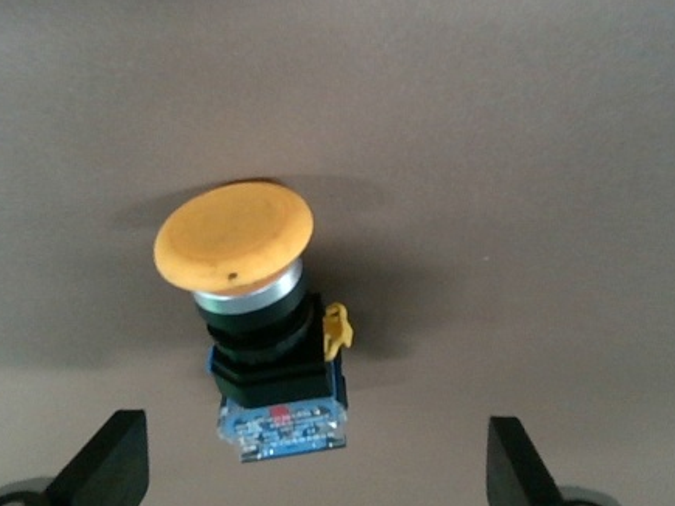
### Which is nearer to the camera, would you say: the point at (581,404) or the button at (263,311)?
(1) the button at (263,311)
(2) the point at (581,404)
1

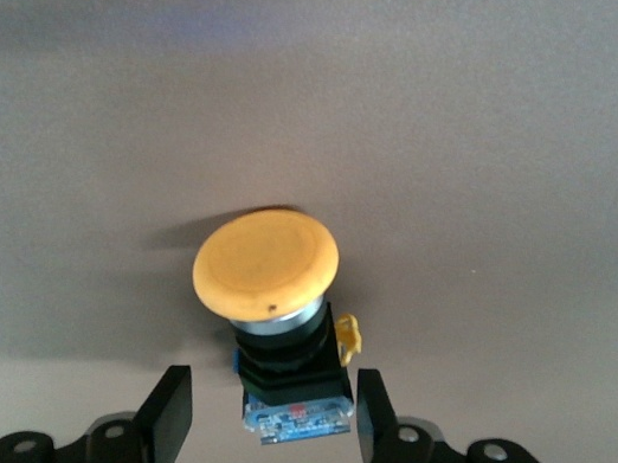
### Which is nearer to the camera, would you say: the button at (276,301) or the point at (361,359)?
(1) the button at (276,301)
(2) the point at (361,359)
1

